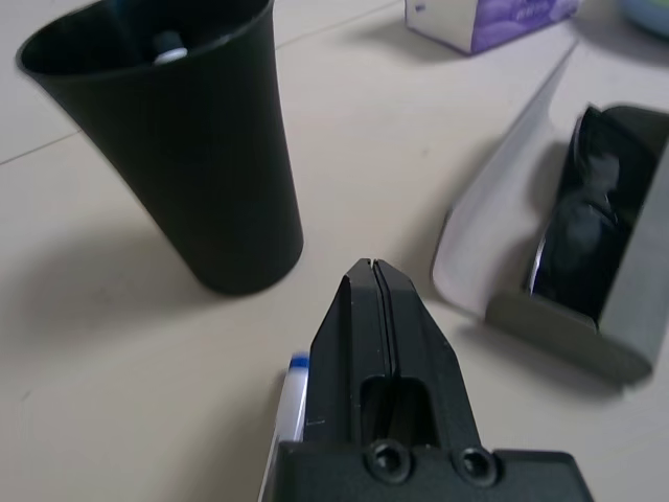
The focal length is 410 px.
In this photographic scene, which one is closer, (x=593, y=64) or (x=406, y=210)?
(x=406, y=210)

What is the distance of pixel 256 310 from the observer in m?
0.198

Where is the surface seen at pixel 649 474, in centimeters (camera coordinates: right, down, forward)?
(10.7, 7.5, 13.9)

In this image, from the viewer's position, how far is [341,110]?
30.8cm

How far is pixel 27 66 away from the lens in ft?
0.392

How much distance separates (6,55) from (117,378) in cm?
49.0

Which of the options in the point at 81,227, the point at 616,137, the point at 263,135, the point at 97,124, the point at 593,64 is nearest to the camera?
the point at 97,124

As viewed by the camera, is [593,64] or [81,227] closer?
[81,227]

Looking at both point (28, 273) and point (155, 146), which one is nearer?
point (155, 146)

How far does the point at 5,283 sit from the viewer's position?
0.230 metres

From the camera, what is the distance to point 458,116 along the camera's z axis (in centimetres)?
28.5

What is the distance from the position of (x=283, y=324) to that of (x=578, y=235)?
0.136m

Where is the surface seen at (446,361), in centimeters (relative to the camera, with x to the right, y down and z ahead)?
(2.5, 2.4, 9.1)

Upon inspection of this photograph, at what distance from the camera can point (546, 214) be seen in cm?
21.3

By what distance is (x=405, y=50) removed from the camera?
14.10 inches

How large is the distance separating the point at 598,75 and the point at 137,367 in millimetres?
354

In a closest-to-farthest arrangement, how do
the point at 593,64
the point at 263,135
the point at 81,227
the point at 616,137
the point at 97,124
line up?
the point at 97,124
the point at 263,135
the point at 616,137
the point at 81,227
the point at 593,64

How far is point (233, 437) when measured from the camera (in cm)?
16.1

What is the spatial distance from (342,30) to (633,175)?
1.005ft

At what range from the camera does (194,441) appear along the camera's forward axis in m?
0.164

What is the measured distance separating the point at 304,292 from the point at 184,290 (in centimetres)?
6.3

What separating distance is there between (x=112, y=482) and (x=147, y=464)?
0.046ft

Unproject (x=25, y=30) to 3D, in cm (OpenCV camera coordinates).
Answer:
(-39.0, -28.2, 51.7)
